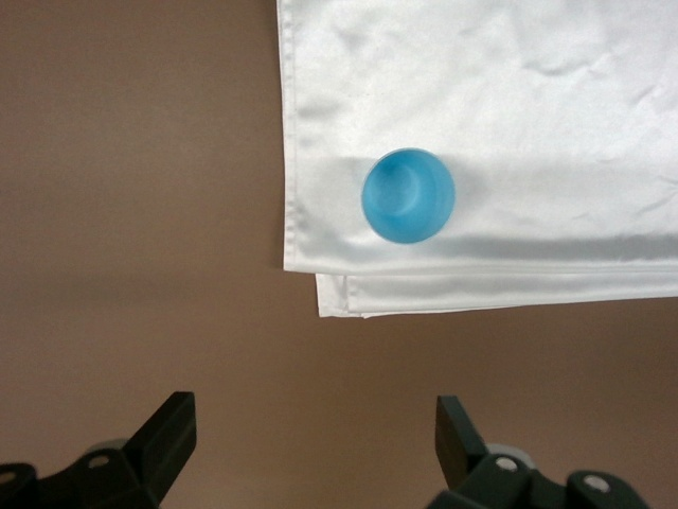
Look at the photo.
[request] Locate the cup with one point. Write "can't see it" for anything that's not in the picture.
[reply] column 408, row 196
[request] distance camera pixel column 69, row 94
[reply] Maybe 37.9 cm.
[request] distance camera pixel column 461, row 56
[reply] Close to 37.9 cm.
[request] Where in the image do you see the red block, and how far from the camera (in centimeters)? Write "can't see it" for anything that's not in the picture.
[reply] can't see it
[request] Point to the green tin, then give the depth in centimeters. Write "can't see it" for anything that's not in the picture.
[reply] can't see it
